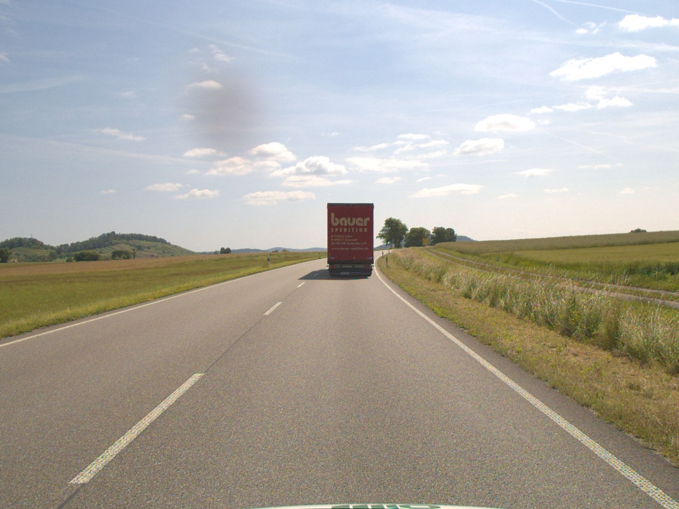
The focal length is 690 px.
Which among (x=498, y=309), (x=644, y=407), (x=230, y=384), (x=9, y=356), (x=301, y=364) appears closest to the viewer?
(x=644, y=407)

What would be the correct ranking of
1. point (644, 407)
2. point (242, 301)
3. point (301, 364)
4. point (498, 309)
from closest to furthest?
point (644, 407), point (301, 364), point (498, 309), point (242, 301)

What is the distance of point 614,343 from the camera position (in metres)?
11.1

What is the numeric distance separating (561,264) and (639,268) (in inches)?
486

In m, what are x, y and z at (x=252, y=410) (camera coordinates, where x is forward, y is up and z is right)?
(6.52, -1.41, -0.82)

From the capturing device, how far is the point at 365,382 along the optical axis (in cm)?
814

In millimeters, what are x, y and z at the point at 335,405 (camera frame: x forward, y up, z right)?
(6730, -1414, -35)

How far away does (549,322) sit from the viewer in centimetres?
1448

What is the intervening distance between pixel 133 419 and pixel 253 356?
143 inches

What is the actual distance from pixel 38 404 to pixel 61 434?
125cm

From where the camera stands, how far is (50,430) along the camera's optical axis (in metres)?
5.91

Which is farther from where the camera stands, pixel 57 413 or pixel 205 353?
pixel 205 353

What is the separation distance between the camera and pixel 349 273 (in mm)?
36965

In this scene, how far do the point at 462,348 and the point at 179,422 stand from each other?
5974 millimetres

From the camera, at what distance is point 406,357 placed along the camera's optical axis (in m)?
9.94

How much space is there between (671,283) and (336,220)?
17.8 m

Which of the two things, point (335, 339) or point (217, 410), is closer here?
point (217, 410)

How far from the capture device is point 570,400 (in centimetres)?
714

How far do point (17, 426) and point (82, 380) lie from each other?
2215mm

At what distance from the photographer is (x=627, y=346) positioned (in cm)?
1063

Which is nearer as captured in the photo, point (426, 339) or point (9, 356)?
point (9, 356)

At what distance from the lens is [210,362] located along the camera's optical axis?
366 inches

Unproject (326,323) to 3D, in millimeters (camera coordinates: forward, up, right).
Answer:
(14535, -1383, -285)
